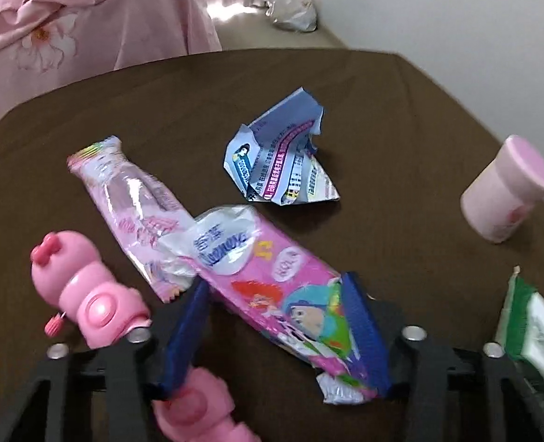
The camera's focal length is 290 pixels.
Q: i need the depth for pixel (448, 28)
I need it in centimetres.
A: 60.1
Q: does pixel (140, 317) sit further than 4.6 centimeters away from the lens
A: yes
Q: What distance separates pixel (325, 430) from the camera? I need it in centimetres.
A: 10.1
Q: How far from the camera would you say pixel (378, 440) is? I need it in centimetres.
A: 9.7
